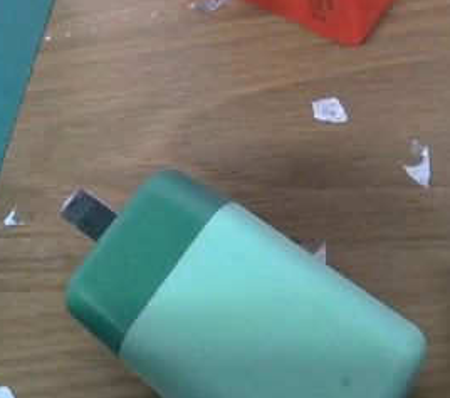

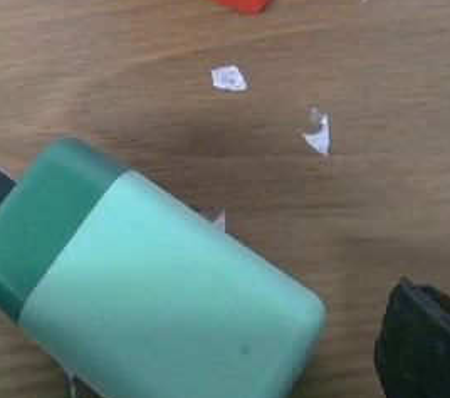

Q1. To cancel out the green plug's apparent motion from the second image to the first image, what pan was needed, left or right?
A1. right

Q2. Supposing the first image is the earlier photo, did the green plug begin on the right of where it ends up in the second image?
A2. yes

